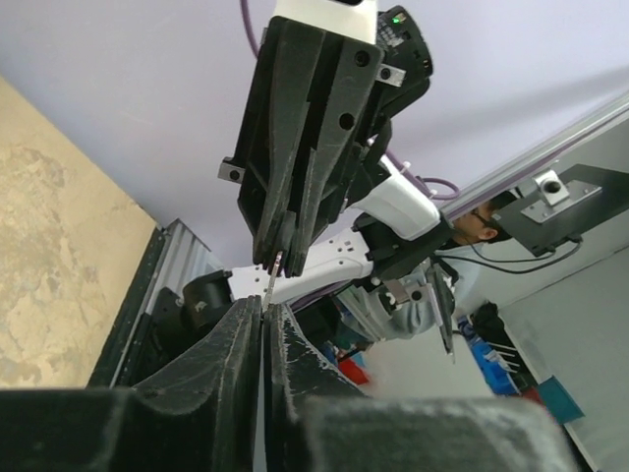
Question: The point at column 621, row 136 and the point at column 549, row 283: which one is nearer to the camera?
Answer: point at column 621, row 136

Question: Camera distance of the point at column 64, row 29 in meters? Leave out the unit.
Answer: 0.64

Question: Find the real distance, not the image one, between the point at column 64, row 29 and the point at column 433, row 373. Report lengths in meters. Leave out the unit.
Answer: 2.90

Question: What's the difference between how far the point at column 616, row 248 is and how far the point at column 340, row 45 is from the camera in meters? Leave out the unit.
Answer: 2.65

Question: Work out how far the point at column 621, row 136 is from the point at column 611, row 211. Report lengths in meters. Leave out the unit.
Answer: 2.16

Question: Which sits in front relative to the camera, the point at column 433, row 373 or the point at column 611, row 211?
Answer: point at column 611, row 211

Question: Can you estimate how far the point at column 549, row 283 is from the point at column 616, row 248 in meters? Leave out the unit.
Answer: 0.45

